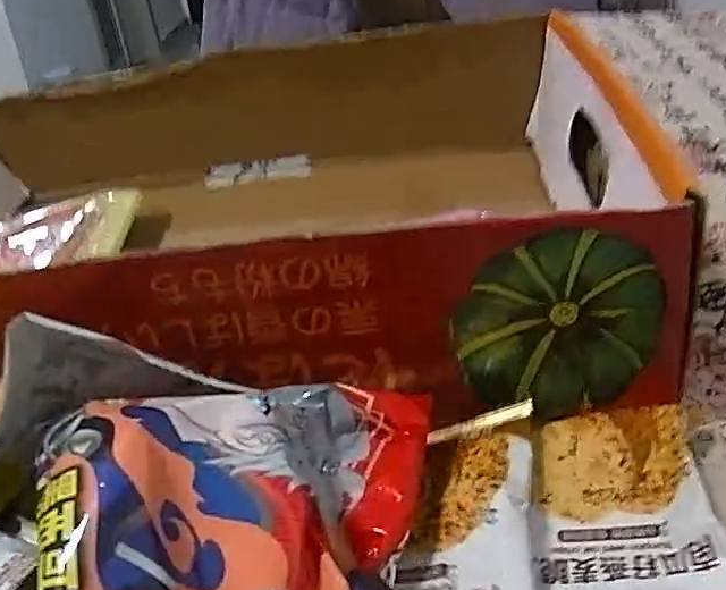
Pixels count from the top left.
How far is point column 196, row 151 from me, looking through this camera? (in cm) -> The depth is 44.1 cm.
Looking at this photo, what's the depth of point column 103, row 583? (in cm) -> I'd say 10.9 cm.
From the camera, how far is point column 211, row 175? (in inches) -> It's 17.6 in away.
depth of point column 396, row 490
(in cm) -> Roughly 16.3 cm from the viewpoint.
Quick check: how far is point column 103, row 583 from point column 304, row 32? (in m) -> 1.173 m or so.
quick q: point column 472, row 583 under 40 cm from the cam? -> yep
